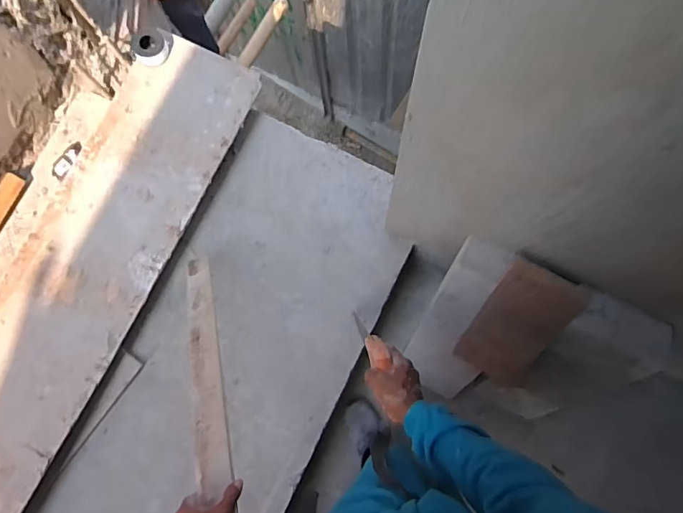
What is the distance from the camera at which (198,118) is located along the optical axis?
116.6cm

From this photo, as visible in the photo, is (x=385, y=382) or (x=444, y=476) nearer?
(x=444, y=476)

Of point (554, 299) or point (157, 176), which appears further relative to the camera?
point (157, 176)

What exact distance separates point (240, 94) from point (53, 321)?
72.6cm

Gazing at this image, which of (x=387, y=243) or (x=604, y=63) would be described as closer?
(x=604, y=63)

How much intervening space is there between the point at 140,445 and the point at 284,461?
36.2 centimetres

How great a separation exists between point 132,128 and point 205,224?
0.296 meters

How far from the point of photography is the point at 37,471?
1002 millimetres

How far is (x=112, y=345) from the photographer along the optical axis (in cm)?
108.2

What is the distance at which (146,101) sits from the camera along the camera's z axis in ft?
3.898

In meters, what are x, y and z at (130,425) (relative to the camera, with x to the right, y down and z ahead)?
(-0.523, 0.421, 1.108)

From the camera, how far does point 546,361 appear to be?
967 millimetres

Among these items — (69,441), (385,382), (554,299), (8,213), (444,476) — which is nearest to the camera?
(444,476)

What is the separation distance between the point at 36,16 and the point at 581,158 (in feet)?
4.056

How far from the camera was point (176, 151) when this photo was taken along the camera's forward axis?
1.154 metres

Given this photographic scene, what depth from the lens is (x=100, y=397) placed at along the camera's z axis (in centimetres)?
108.8

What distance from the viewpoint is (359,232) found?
3.875 ft

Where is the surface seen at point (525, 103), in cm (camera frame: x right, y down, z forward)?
(20.9, -17.2, 50.1)

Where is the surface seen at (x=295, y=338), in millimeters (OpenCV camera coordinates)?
(-117, 211, 1130)

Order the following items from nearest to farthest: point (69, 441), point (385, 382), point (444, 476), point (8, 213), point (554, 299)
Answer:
point (444, 476), point (385, 382), point (554, 299), point (69, 441), point (8, 213)

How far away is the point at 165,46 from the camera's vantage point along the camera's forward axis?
3.941 feet

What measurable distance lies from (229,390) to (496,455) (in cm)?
78.4

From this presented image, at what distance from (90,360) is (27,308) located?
0.198 m
